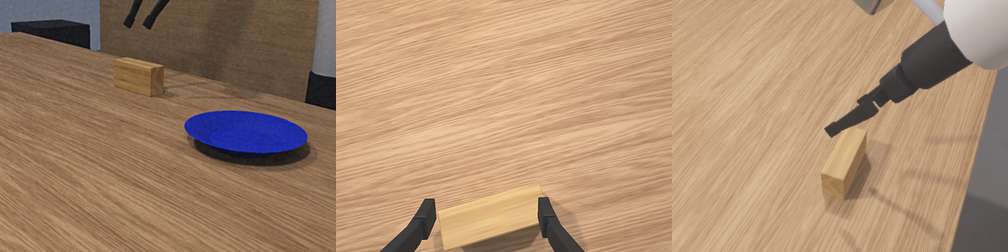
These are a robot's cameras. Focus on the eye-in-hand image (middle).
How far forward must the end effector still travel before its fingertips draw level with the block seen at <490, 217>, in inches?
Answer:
1.9 in
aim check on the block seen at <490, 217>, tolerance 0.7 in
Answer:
no
